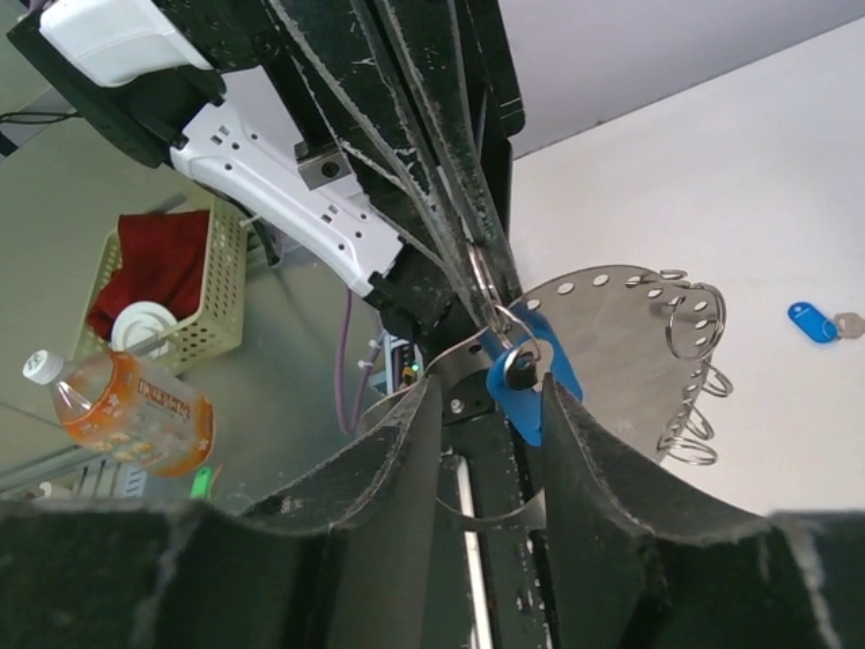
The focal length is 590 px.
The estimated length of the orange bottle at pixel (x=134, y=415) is 7.9 in.
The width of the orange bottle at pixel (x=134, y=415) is 3.9 in.
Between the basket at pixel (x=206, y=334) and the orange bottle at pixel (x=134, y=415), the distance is 6.3 in.
